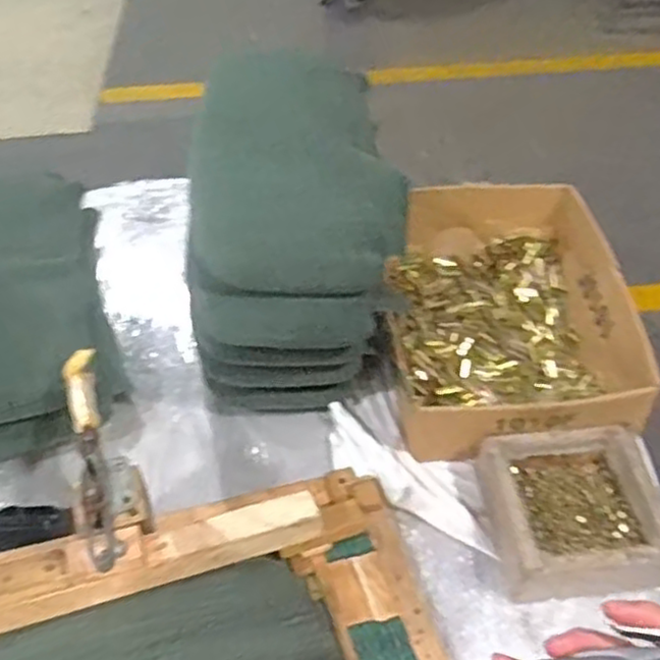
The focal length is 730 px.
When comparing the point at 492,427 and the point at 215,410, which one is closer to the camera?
the point at 492,427

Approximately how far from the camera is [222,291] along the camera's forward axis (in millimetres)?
769

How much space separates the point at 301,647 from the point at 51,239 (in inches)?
25.07

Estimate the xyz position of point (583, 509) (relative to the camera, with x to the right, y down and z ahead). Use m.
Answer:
(0.281, 0.200, 0.828)

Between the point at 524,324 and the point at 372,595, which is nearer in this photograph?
the point at 372,595

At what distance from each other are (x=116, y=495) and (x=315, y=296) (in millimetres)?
288

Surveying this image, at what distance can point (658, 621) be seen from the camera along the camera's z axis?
39.4 cm

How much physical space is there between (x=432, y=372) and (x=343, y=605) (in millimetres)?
349

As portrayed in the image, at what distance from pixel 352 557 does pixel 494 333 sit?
39.8 centimetres

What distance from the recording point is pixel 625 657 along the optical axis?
0.38 m

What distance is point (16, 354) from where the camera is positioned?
0.88 meters

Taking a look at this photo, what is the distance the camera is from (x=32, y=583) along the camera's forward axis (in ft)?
2.12

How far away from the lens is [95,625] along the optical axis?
0.70 meters

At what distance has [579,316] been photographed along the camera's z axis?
3.308ft

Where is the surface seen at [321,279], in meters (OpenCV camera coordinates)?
(-0.009, -0.052, 0.757)

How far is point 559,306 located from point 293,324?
0.45 metres

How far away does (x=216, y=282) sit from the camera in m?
0.77

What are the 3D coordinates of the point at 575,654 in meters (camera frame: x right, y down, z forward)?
(0.133, 0.176, 0.402)

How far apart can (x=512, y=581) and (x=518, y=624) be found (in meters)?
0.05

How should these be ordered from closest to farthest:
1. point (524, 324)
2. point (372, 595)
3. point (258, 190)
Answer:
point (372, 595) < point (258, 190) < point (524, 324)

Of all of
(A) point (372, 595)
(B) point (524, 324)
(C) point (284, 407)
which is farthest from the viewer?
(B) point (524, 324)

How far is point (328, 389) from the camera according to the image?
91.1 cm

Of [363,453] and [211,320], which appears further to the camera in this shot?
[363,453]
